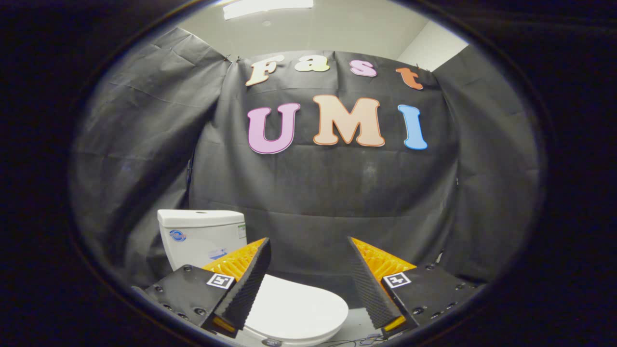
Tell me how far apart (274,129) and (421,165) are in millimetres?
769

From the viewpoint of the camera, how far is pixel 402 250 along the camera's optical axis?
0.631 meters

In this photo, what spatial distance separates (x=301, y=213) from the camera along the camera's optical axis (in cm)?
69.3

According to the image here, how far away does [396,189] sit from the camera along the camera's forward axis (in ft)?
2.184

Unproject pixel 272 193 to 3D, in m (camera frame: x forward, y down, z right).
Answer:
(0.714, 0.074, -0.185)

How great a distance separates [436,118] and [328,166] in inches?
30.46

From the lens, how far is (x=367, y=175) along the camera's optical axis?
676 millimetres

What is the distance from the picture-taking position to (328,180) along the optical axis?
691 millimetres

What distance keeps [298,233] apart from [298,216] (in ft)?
0.301

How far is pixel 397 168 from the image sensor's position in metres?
0.665

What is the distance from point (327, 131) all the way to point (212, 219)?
24.87 inches

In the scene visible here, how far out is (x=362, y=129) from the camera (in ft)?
2.219

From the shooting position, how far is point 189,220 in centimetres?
37.0

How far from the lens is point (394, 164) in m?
0.667

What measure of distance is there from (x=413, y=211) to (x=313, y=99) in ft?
2.687

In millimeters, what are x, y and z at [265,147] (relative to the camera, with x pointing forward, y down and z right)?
(734, -184, -231)

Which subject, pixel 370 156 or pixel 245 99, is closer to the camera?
pixel 370 156

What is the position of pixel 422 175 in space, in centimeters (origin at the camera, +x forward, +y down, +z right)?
(65.5, -2.8, 55.2)

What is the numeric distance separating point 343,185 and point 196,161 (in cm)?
84.3
